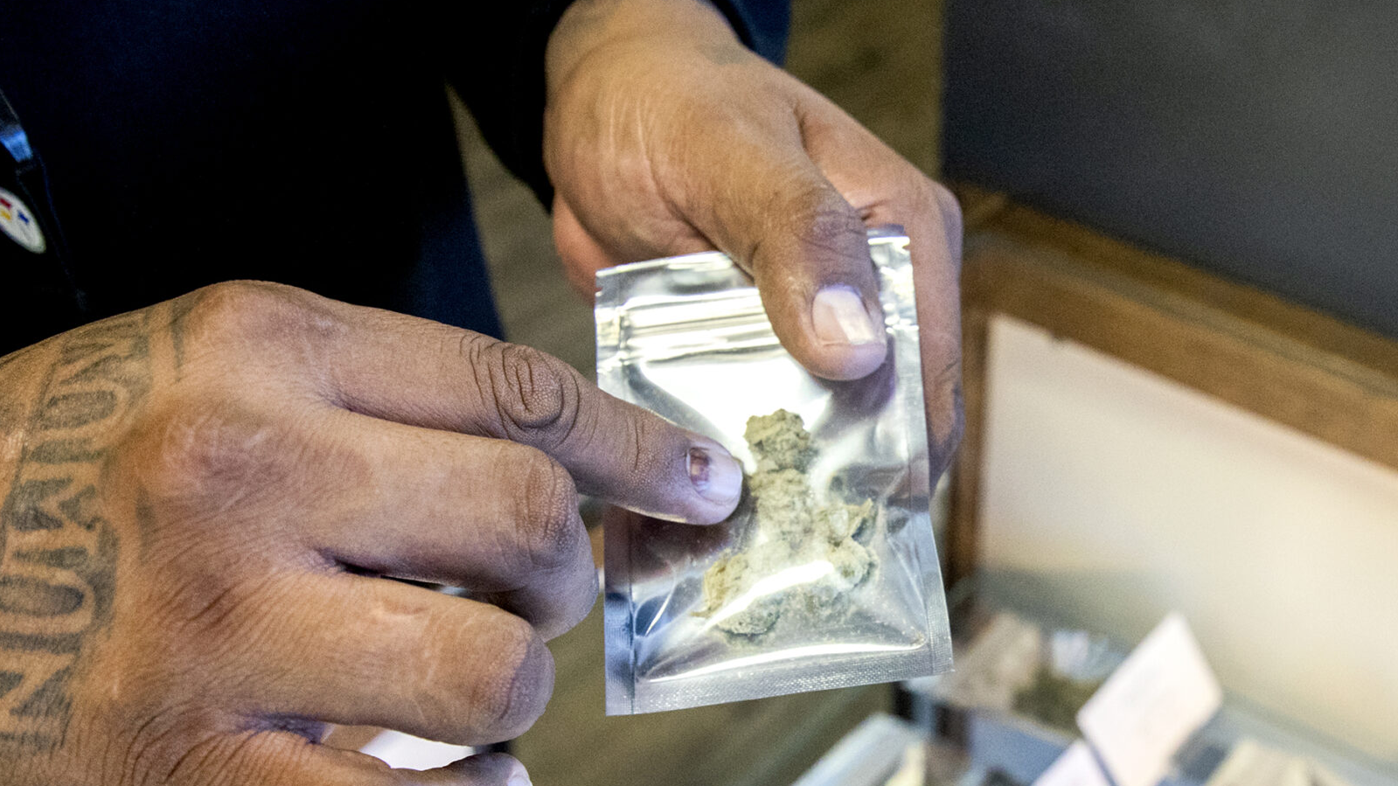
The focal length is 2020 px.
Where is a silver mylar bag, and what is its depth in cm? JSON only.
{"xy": [849, 486], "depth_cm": 47.0}
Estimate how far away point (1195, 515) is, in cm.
76.3
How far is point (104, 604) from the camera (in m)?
0.370
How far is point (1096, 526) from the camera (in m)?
0.795
